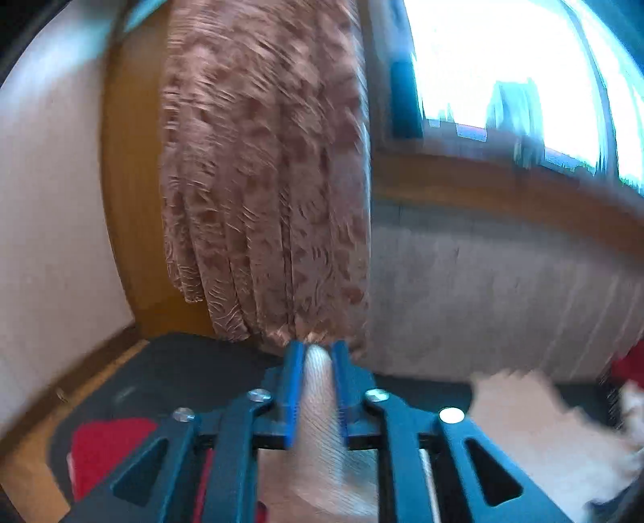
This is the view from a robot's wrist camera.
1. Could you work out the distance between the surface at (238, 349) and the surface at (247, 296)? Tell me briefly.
Looks like 14.5 cm.
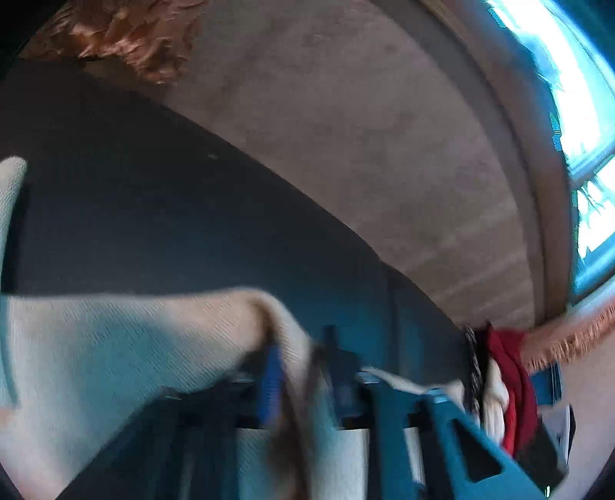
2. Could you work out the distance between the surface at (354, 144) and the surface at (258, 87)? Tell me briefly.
Looks like 15.6 cm.
